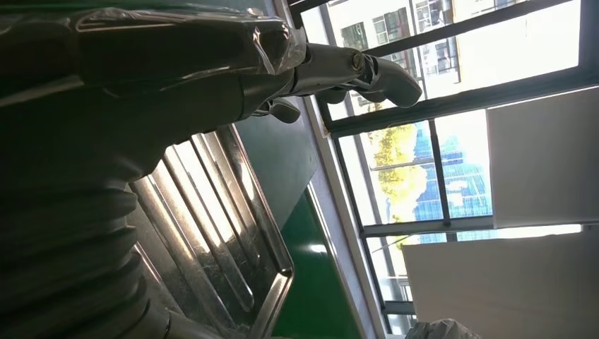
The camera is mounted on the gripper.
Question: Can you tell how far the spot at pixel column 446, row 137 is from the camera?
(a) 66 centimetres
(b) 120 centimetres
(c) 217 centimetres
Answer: c

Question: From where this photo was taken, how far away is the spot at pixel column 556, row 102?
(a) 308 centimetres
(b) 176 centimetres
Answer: b

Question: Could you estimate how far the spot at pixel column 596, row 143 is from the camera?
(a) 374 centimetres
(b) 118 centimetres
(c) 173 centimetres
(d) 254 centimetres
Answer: c

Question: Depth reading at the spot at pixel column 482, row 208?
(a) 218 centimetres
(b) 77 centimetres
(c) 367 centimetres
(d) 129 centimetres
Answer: a

